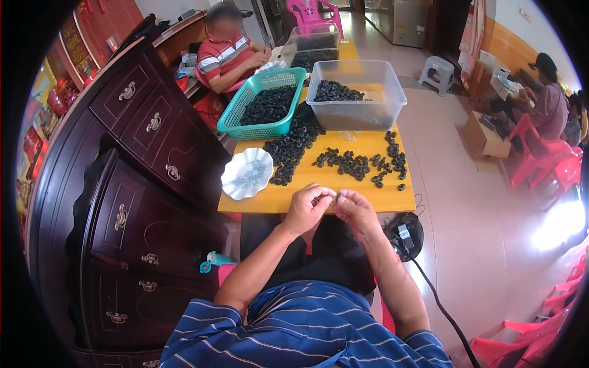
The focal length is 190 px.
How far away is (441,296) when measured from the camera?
83.1cm

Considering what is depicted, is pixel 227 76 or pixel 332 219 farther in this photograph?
pixel 227 76

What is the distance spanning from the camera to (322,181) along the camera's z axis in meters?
0.541

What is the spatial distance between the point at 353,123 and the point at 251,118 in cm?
38.8

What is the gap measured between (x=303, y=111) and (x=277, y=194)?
0.315 metres

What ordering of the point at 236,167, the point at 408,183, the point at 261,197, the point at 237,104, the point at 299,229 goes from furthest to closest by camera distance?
1. the point at 237,104
2. the point at 236,167
3. the point at 261,197
4. the point at 408,183
5. the point at 299,229

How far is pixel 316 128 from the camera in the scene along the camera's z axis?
61.8 centimetres

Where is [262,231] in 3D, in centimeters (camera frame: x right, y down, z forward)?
(-14.8, 15.0, 59.3)

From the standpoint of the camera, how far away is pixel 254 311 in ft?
1.384

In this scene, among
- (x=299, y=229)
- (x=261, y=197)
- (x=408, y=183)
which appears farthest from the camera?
(x=261, y=197)

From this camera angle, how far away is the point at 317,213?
1.301ft

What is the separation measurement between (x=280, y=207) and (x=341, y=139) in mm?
290

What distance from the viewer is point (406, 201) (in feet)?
1.512

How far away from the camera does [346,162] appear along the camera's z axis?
0.547 metres

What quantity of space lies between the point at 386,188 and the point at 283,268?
1.167 feet

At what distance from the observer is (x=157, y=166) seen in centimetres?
53.6

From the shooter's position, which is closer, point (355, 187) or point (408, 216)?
point (355, 187)

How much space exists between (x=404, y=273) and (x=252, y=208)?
0.439 meters

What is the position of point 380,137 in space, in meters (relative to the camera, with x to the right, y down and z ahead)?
(0.239, -0.157, 0.573)

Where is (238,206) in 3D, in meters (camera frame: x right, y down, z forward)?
(-0.212, 0.064, 0.553)

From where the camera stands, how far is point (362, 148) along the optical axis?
56.5 centimetres

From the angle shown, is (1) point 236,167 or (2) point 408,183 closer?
(2) point 408,183

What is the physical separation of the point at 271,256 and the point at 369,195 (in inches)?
11.41
